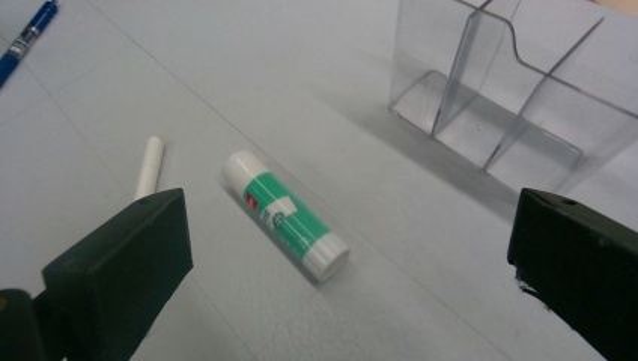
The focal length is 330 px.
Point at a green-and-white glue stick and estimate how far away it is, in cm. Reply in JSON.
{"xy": [319, 250], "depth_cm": 17.7}
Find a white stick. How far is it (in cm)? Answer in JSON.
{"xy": [151, 164], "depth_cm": 23.6}
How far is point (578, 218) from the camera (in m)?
0.072
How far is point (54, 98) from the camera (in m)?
0.298
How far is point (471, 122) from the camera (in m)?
0.210
